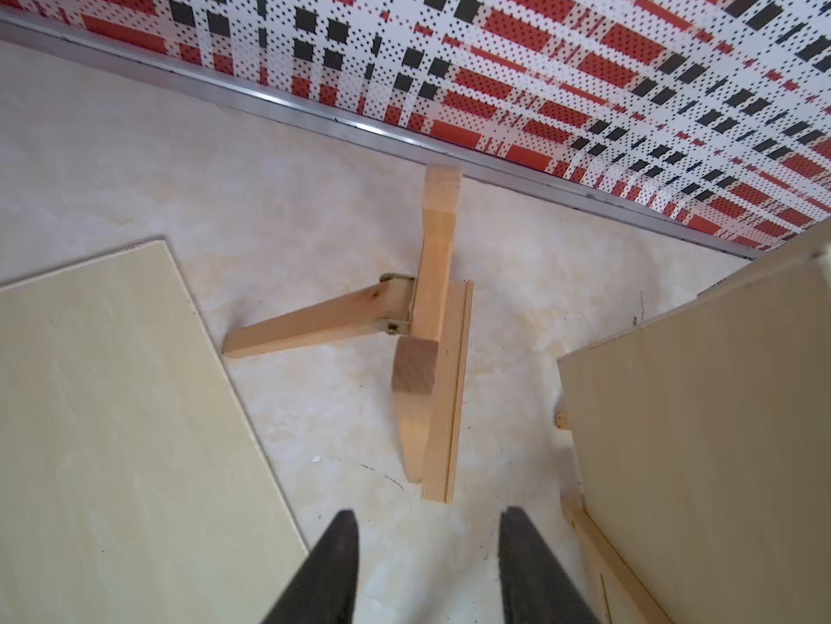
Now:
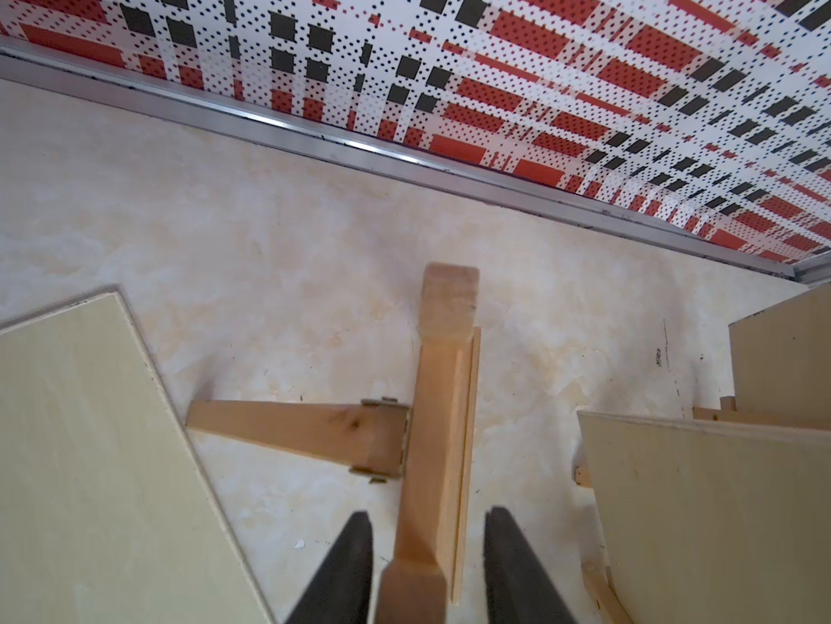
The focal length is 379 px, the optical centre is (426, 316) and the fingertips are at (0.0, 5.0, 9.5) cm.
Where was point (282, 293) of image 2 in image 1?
[302, 250]
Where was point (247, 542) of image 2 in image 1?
[272, 454]
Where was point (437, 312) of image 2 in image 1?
[433, 190]
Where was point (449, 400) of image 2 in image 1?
[443, 273]
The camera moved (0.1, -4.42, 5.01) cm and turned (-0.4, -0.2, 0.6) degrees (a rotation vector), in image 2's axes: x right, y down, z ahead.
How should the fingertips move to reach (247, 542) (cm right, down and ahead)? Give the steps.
Match in image 1: (272, 454)
Lens distortion: small
With the camera's turn undone = (272, 454) rotated by (0.4, 0.2, -0.6) degrees = (275, 452)
Disparity in y = 452 - 542 = -90 px
Pixels from centre = 452 - 316 = 136 px
Depth = (focal length * move down - pixels from centre * move ahead) / disparity = (379 * (-4.42) - 136 * 5.01) / (-90) = (-1675.18 - 681.36) / (-90) = -2356.54 / (-90) = 26.2 cm
Right of the camera: about -12.5 cm
Down from the camera: about 14.7 cm
Offset = (right, down, depth) - fingertips = (-12.5, 14.7, 26.2) - (0.0, 5.0, 9.5) = (-12.5, 9.7, 16.7) cm
Between the fingers? no
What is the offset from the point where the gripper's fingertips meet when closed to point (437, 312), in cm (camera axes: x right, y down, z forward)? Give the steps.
Match in image 1: (433, 190)
Lens distortion: small, but non-square pixels can throw off triangulation
Estimated depth: about 9.5 cm
Right of the camera = (x - centre x) * depth / focal length = (437 - 426) * 9.5 / 379 = 0.3 cm
Down from the camera = (y - centre y) * depth / focal length = (312 - 316) * 9.5 / 379 = -0.1 cm
Offset = (right, down, depth) - fingertips = (0.3, -0.1, 9.5) - (0.0, 5.0, 9.5) = (0.3, -5.1, 0.0) cm
Between the fingers? no
